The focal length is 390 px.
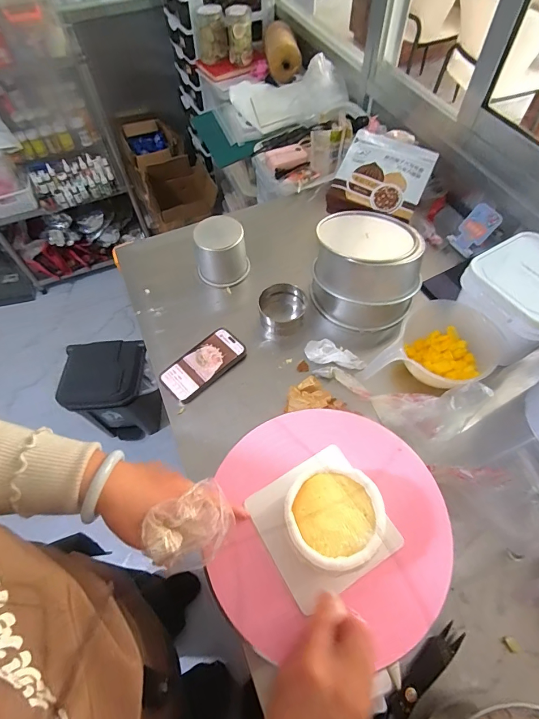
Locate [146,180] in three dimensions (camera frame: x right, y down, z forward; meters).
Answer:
(-0.488, -0.710, 1.529)

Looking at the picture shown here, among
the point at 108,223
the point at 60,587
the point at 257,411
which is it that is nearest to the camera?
the point at 60,587

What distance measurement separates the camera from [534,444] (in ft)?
2.240

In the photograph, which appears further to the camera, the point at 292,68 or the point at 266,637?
the point at 292,68

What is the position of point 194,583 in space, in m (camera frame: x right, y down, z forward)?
(-0.221, 0.659, 1.136)

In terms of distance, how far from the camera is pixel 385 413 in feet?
2.141

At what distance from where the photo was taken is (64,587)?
30.9cm

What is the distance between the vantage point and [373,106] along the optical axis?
106.5cm

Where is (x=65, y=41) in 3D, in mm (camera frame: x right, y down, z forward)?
(-607, -945, 1147)

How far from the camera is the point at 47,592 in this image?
0.962 feet

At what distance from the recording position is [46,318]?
5.503 ft

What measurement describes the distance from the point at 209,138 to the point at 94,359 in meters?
0.809

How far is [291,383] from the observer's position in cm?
69.3

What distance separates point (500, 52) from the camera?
28.38 inches

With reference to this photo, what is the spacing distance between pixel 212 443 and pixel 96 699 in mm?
393

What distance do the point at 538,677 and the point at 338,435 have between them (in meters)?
0.378

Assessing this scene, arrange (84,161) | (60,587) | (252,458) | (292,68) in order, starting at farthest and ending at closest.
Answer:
1. (84,161)
2. (292,68)
3. (252,458)
4. (60,587)

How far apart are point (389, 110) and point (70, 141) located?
3.574 ft

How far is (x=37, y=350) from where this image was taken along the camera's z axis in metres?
1.667

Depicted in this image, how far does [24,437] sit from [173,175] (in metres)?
1.413

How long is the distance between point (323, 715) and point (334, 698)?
0.047ft

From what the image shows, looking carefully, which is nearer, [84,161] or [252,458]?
[252,458]
